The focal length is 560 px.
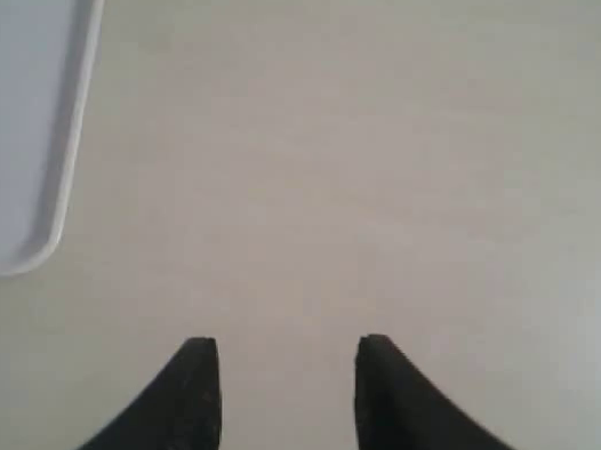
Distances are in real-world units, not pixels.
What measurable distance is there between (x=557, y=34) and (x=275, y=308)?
290 mm

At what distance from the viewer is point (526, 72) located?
16.47 inches

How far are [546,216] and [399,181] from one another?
10.8 cm

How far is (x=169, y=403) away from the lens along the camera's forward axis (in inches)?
3.45

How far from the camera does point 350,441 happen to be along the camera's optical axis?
36.0 centimetres

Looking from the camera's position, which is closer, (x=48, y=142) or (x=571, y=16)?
(x=48, y=142)

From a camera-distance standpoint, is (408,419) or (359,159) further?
(359,159)

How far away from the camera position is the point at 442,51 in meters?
0.411

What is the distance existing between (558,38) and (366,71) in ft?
0.489

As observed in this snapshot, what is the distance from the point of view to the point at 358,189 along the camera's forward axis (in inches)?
15.23

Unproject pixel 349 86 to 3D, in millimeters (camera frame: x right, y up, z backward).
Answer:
(34, 98, -397)

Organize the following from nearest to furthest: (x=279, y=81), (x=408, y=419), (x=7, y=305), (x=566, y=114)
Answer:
(x=408, y=419)
(x=7, y=305)
(x=279, y=81)
(x=566, y=114)

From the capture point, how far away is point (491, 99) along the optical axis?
16.20 inches

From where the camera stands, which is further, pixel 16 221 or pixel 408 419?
pixel 16 221

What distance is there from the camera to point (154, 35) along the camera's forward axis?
38.2cm

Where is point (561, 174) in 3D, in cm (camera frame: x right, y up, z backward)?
(18.6, 3.6, -41.1)

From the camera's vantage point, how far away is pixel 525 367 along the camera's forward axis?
0.386 metres

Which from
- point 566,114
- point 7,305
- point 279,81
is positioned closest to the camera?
point 7,305

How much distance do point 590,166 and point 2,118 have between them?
1.328 ft

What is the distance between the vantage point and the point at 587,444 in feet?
1.264

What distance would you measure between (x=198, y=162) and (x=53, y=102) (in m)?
0.102

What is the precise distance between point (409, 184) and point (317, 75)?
0.100m

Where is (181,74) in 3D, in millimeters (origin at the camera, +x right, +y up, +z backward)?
(-81, 102, -381)
